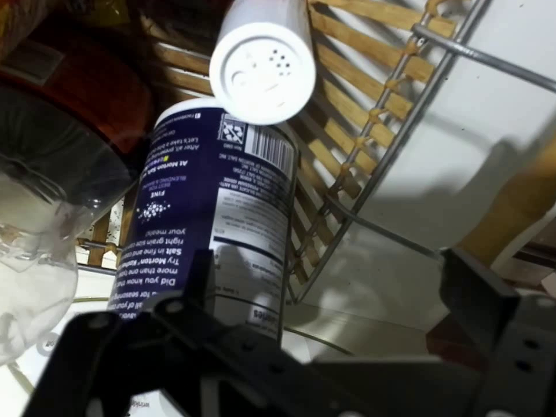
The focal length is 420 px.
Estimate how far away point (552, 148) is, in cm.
17.8
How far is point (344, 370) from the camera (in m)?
0.093
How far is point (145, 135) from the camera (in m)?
0.237
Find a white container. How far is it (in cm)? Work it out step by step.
Position in the image: (262, 62)
Edges: (210, 62), (314, 62)
Size in the image = 314 - 210 = 104 px
True size ≈ 3.9 cm
Distance from the camera = focal length * true size / size in the image = 420 * 3.9 / 104 = 15.8 cm
